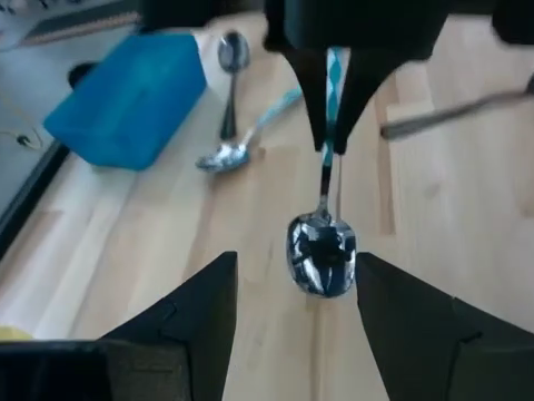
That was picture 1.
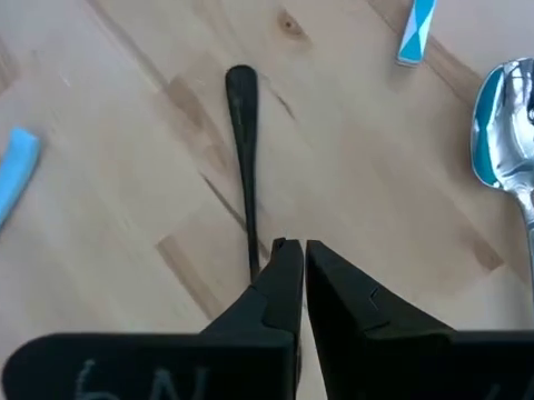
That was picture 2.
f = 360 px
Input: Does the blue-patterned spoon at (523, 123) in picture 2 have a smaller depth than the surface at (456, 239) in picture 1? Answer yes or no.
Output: Yes.
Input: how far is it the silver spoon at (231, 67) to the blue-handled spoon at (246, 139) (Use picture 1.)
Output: 14.7 centimetres.
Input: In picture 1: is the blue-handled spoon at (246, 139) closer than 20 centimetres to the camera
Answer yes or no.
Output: No.
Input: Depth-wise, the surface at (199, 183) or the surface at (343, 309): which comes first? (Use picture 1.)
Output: The surface at (343, 309).
